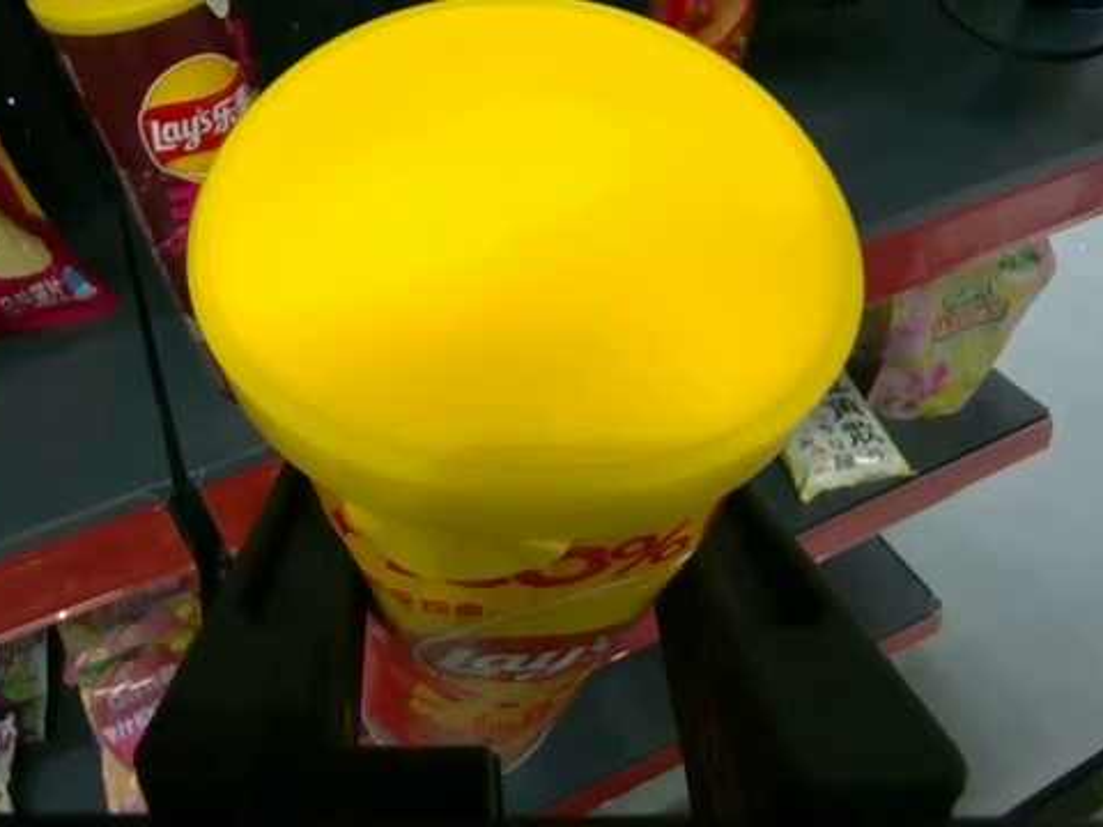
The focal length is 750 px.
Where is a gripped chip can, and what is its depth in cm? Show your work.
Position in the image: (148, 49)
Edge pixels: (110, 151), (247, 81)
Apparent span = √((247 - 110)² + (151 - 81)²) = 154 px
Real span ≈ 5.8 cm
Depth = focal length · real span / apparent span = 750 · 5.8 / 154 = 28.2 cm
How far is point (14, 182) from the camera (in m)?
0.462
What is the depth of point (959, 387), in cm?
84.3
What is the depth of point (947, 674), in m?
1.170
